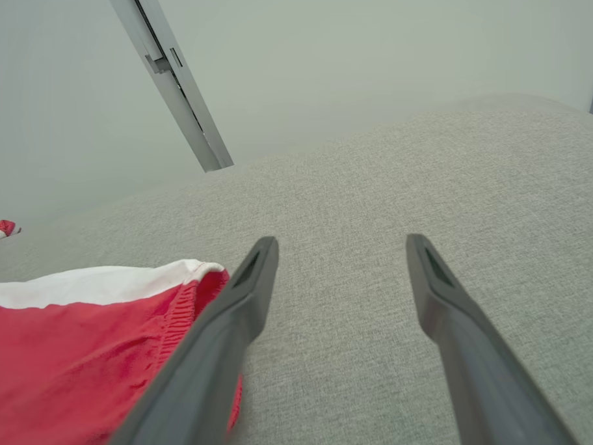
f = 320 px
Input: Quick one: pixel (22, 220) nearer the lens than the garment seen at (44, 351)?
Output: No
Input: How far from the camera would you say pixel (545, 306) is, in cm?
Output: 16.8
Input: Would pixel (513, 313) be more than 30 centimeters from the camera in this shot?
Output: No
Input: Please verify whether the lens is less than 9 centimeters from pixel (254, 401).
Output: No
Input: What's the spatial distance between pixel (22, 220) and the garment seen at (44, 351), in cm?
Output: 78.7
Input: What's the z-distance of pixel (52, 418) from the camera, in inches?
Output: 7.5
